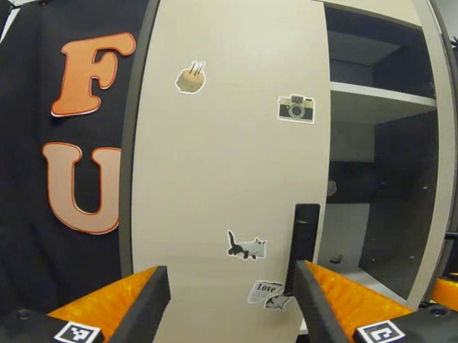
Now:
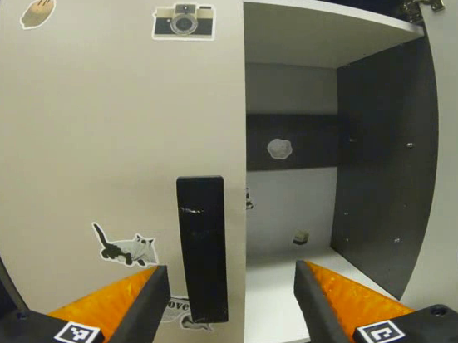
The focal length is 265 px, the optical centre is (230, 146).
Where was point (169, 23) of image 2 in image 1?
[287, 109]
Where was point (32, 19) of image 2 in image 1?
[186, 85]
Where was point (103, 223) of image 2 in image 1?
[235, 231]
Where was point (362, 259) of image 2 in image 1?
[384, 274]
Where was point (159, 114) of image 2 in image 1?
[281, 166]
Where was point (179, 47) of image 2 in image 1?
[293, 127]
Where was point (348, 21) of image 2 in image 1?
[390, 101]
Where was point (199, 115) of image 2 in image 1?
[303, 168]
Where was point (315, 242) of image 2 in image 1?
[347, 262]
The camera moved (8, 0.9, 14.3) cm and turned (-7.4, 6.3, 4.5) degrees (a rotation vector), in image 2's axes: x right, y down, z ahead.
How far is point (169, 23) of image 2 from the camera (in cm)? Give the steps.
Same point in image 1: (287, 109)
Lens distortion: too large to triangulate
Depth ≈ 18.7 cm
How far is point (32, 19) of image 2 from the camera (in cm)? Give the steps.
Same point in image 1: (186, 85)
Lens distortion: too large to triangulate
Depth ≈ 16.8 cm
